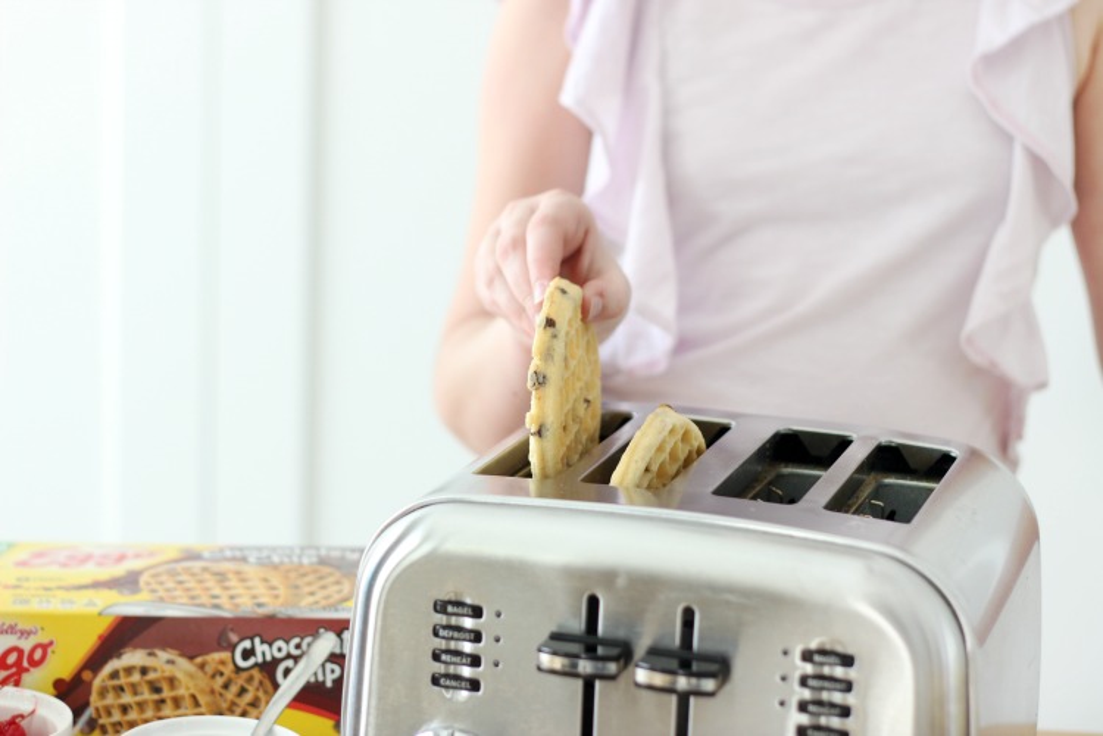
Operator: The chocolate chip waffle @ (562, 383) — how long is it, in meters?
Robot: approximately 0.092 m
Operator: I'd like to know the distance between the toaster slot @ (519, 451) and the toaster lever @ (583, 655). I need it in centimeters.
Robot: approximately 17.8 cm
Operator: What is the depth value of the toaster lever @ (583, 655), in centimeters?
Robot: approximately 100.1 cm
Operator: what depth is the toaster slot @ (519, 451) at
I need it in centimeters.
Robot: approximately 115.5 cm
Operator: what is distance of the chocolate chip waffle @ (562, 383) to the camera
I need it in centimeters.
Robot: approximately 106.7 cm
